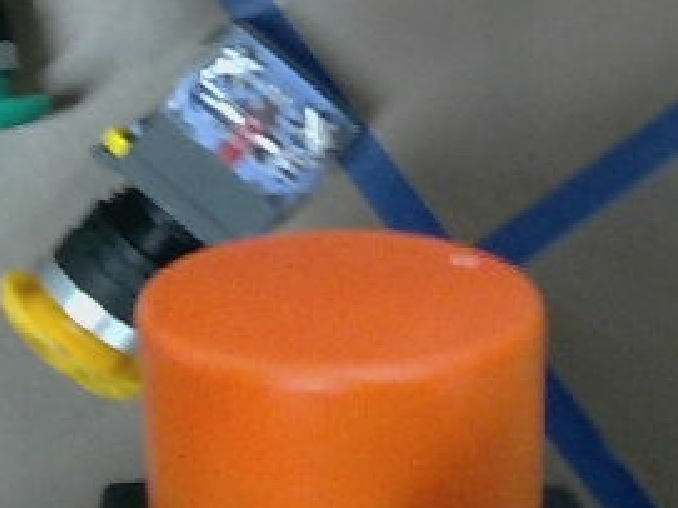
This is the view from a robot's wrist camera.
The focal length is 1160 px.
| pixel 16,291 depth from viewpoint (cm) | 23.3 |
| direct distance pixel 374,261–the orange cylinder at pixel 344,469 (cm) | 3.6 |
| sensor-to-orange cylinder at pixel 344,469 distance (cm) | 12.3 |
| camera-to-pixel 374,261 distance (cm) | 15.1 |
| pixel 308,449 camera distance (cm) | 12.2 |
